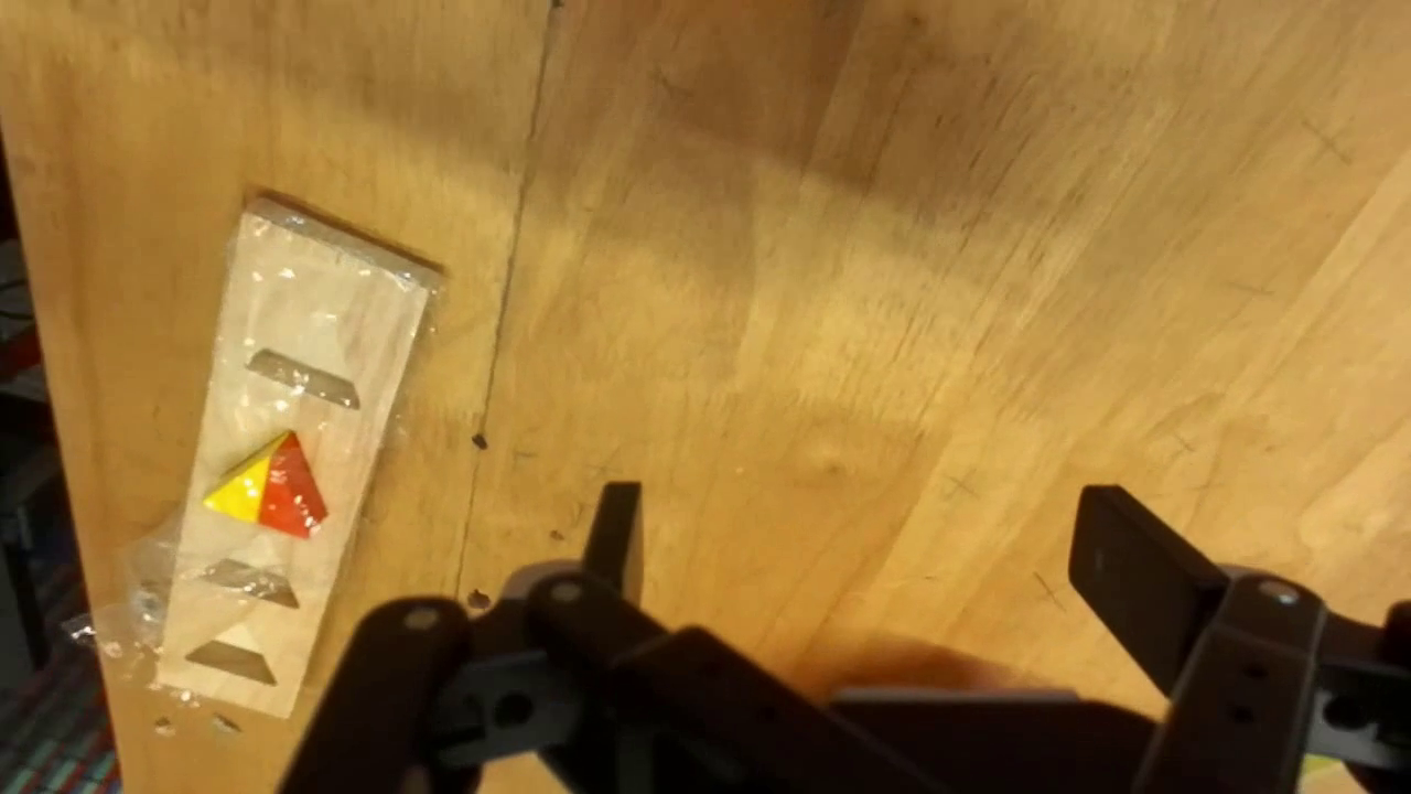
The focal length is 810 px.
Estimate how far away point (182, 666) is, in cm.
31.8
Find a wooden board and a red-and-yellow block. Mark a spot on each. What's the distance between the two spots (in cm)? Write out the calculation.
Wooden board: at (325, 293), depth ≈ 23.4 cm
Red-and-yellow block: at (267, 494), depth ≈ 25.5 cm
Difference in the image plane ≈ 6.7 cm
Depth difference = 25.5 - 23.4 = 2.1 cm
Total distance = sqrt(difference in the image plane^2 + depth difference^2) = sqrt(6.7^2 + 2.1^2) = 7.0 cm
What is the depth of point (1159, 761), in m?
0.075
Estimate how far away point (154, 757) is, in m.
0.377
